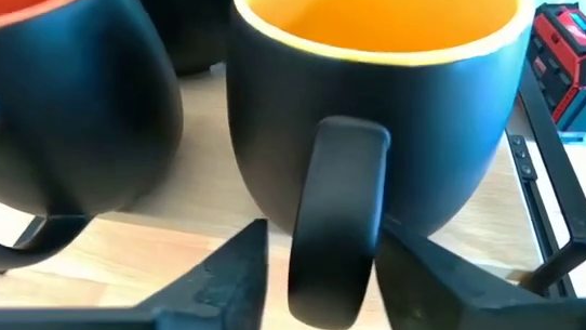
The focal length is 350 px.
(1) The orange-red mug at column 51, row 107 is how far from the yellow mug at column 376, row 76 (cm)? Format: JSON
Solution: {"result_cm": 10.9}
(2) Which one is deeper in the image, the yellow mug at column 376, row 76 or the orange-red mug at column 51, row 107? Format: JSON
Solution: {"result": "orange-red mug"}
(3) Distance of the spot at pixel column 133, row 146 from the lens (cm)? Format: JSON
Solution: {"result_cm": 15.1}
